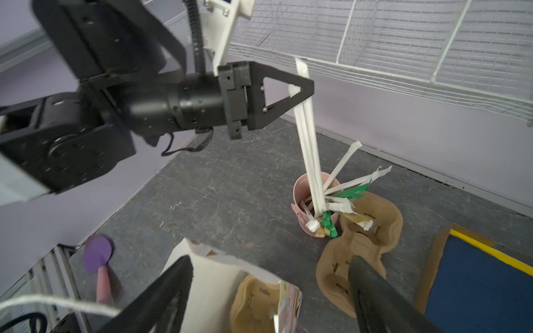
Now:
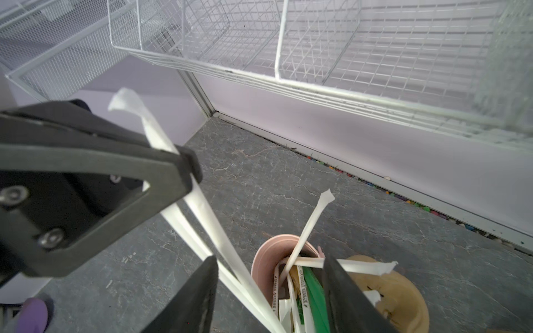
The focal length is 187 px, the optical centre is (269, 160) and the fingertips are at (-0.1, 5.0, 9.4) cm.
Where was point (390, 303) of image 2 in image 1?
[379, 221]
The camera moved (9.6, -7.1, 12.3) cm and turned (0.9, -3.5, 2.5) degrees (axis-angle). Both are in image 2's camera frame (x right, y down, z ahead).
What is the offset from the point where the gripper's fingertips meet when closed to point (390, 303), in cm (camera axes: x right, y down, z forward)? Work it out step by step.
Same point in image 1: (379, 221)
Lens distortion: small
Corrected for the turn = (379, 221) rotated by (-0.9, 3.5, -2.5) degrees = (398, 221)
Parallax in y = 221 − 303 = -82 px
Pixels from centre = 221 − 160 = 61 px
Depth = (focal length × move down − pixels from centre × move ahead) / parallax = (187 × (-7.1) − 61 × 12.3) / (-82) = (-1327.7 − 750.3) / (-82) = -2078 / (-82) = 25.3 cm
Right of the camera ≈ 16.3 cm
Down from the camera ≈ 18.2 cm
Offset = (right, down, depth) − fingertips = (16.3, 18.2, 25.3) − (-0.1, 5.0, 9.4) = (16.4, 13.2, 15.9) cm
Would closing now pinch that exact spot? no
